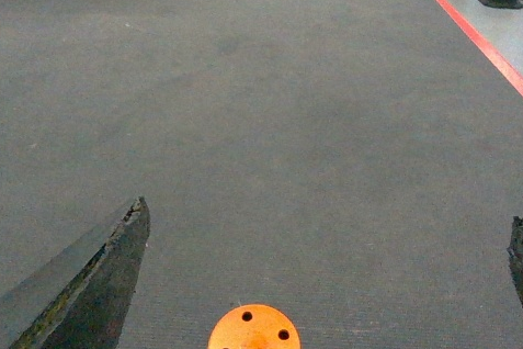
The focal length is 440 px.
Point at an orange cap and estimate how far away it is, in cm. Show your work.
Position in the image: (254, 341)
Opposite edges: (208, 341), (300, 341)
Size in pixels = 300 - 208 = 92 px
Actual size ≈ 4.6 cm
Depth = focal length × actual size / size in pixels = 440 × 4.6 / 92 = 22.0 cm
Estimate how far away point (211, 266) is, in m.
0.353
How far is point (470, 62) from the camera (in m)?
0.745
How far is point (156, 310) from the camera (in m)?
0.318
